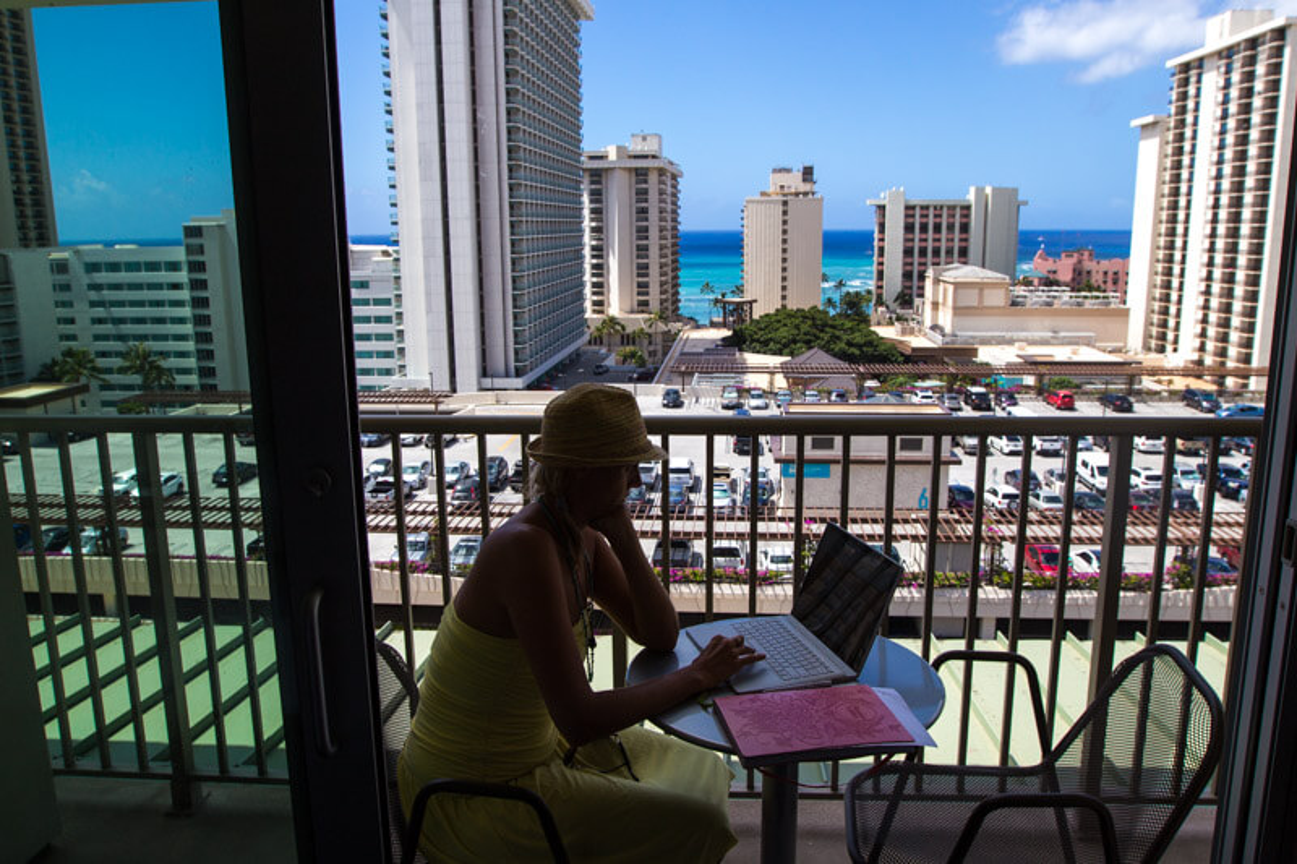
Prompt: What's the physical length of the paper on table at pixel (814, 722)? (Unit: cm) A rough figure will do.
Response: ~33 centimeters

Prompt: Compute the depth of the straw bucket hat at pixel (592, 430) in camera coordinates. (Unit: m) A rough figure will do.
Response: ~1.93 meters

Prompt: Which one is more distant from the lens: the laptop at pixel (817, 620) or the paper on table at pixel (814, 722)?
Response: The laptop

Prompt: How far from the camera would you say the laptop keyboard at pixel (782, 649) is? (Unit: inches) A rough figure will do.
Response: ~82 inches

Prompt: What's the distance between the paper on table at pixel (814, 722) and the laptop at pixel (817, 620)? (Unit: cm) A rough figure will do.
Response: ~33 centimeters

